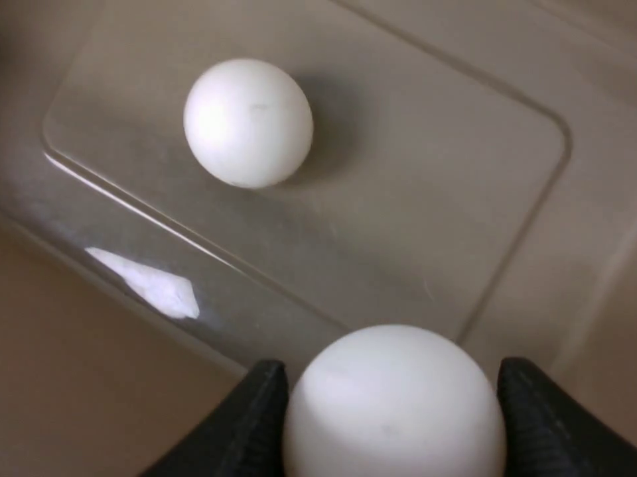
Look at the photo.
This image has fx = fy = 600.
The ball at x=247, y=111 has a width of 39 millimetres.
